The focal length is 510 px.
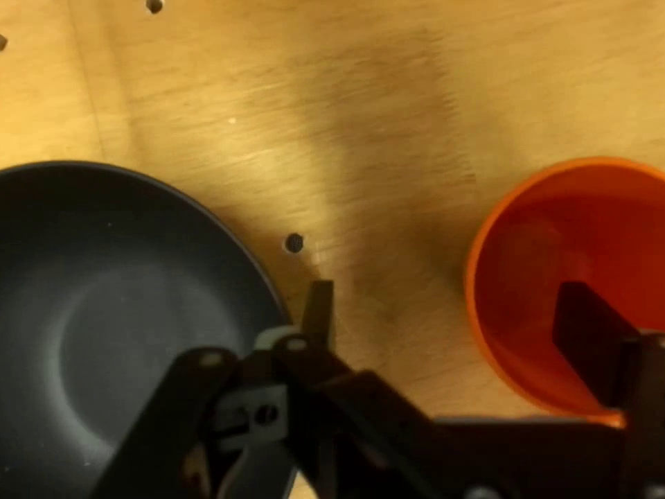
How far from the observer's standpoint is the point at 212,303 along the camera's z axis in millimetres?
244

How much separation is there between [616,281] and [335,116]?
0.467ft

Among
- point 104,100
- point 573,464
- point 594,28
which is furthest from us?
point 104,100

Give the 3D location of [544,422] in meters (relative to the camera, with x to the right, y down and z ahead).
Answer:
(0.040, 0.033, 0.094)

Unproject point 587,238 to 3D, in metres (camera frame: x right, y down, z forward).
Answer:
(0.109, -0.005, 0.212)

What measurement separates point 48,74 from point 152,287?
0.118 meters

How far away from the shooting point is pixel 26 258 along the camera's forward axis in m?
0.230

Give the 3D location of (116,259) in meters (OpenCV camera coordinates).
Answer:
(-0.102, 0.005, 0.246)

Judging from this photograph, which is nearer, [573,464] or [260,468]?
[573,464]

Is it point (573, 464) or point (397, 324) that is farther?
point (397, 324)

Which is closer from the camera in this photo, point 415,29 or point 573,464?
point 573,464

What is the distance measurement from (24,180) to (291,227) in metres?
0.108

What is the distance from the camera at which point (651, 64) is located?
8.75 inches

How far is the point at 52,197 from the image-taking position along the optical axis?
0.208 metres

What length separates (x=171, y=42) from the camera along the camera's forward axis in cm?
25.0

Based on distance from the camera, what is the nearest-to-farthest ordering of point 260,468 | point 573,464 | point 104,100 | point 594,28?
point 573,464 < point 260,468 < point 594,28 < point 104,100

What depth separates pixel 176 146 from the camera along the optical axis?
0.250 m

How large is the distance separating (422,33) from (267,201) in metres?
0.107

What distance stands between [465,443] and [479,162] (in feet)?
0.562

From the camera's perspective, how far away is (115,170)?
0.182 m

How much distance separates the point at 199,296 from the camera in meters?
0.245

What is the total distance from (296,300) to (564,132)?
146 mm

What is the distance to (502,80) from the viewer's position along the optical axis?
23.1cm
